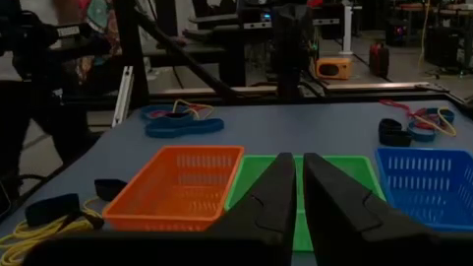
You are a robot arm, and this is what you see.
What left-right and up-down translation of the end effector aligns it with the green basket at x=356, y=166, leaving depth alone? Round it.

Right 9cm, down 14cm

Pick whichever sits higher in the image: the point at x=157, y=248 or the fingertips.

The fingertips

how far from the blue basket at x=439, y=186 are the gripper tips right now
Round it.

Approx. 36cm

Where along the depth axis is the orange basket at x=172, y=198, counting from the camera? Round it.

Approx. 41cm

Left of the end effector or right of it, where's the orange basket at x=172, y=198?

Left

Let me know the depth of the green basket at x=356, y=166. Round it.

Approx. 39cm

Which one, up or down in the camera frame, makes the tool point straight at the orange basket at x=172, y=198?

Down

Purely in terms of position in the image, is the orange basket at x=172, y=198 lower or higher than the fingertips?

Lower

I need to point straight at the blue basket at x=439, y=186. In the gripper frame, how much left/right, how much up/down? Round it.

Right 20cm, down 17cm

